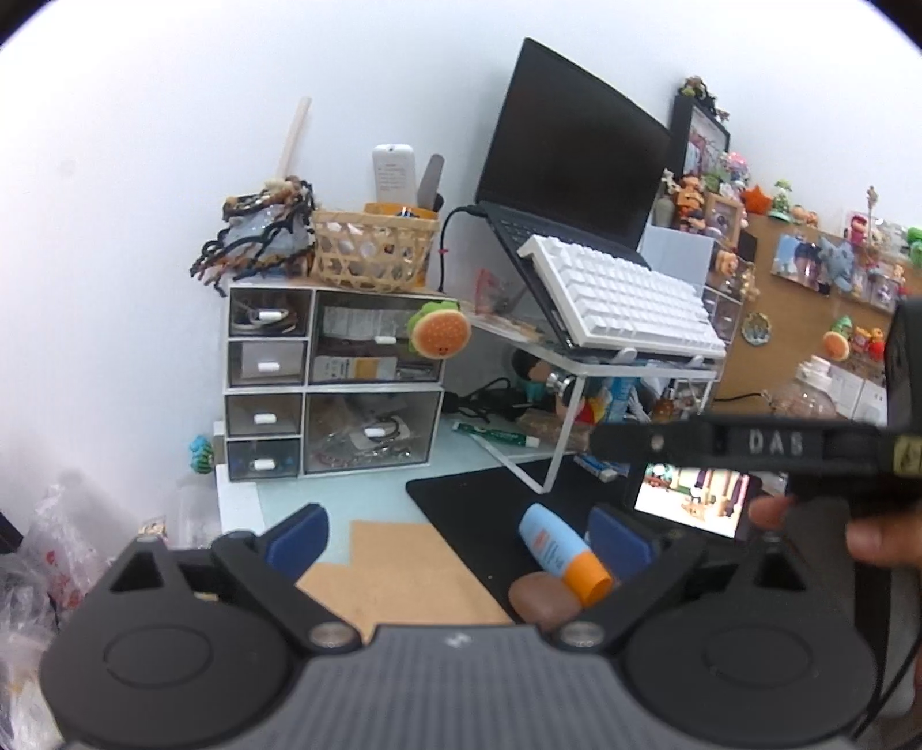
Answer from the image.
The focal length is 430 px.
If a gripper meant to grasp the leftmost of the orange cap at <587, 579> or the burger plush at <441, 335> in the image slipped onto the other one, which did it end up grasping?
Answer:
the orange cap
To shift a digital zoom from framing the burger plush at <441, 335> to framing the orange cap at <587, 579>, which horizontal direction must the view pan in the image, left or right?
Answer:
right
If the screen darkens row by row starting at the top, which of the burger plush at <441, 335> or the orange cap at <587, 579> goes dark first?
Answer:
the burger plush
